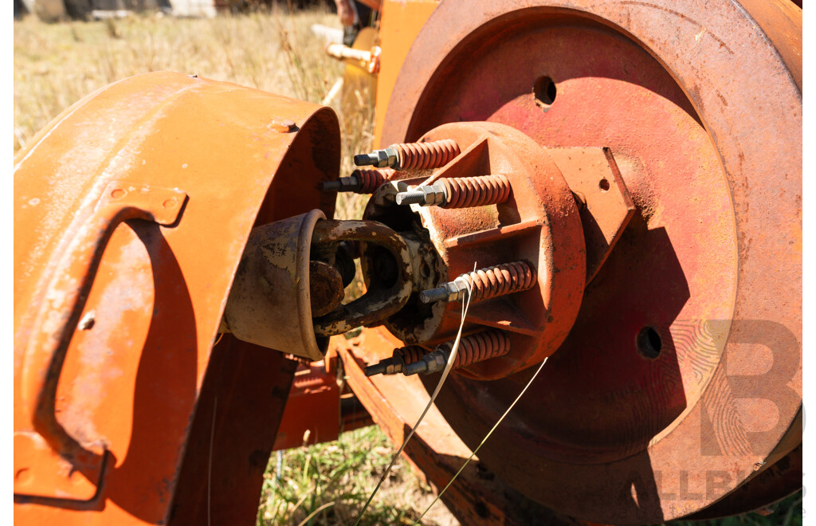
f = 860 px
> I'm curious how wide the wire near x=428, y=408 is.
~0.3 cm
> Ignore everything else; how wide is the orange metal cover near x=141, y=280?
~24.8 cm
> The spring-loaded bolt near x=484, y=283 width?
~3.0 cm
